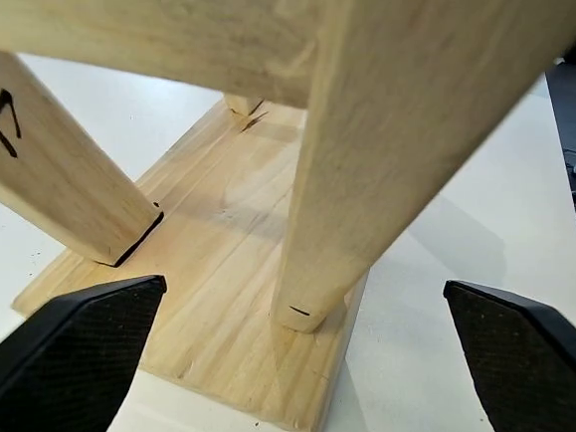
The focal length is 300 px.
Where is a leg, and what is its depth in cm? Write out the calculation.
Pixel: (408, 95)
Opposite edges: (319, 56), (452, 173)
Size in pixels = √((452 − 319)² + (173 − 56)²) = 177 px
Physical size ≈ 2.9 cm
Distance from the camera = focal length × physical size / size in pixels = 300 × 2.9 / 177 = 4.9 cm
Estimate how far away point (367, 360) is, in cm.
14.4
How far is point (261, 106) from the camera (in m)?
0.250
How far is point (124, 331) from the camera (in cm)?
7.8
